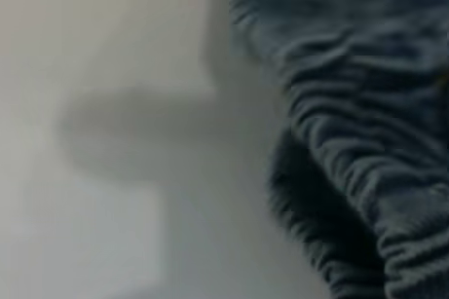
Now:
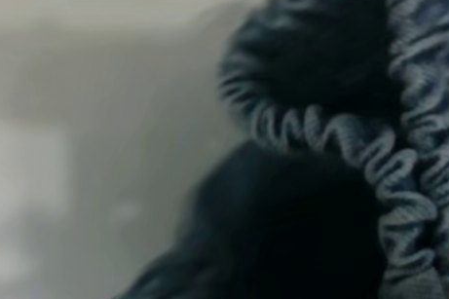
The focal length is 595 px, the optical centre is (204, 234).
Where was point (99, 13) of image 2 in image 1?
out of view
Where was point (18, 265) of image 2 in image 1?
out of view
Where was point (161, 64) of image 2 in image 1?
out of view
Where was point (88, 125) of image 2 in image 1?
out of view
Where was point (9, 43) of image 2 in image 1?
out of view
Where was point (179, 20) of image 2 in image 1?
out of view
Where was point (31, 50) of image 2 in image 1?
out of view
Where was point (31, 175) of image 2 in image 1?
out of view
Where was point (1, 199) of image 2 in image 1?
out of view
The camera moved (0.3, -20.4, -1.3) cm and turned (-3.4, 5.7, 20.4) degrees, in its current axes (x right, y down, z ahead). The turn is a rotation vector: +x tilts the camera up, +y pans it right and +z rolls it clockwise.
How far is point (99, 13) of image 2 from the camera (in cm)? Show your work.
In image 1: out of view, so can't triangulate
Estimated depth ~ 19.4 cm
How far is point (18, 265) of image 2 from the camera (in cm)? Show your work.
In image 1: out of view, so can't triangulate
Estimated depth ~ 19.9 cm
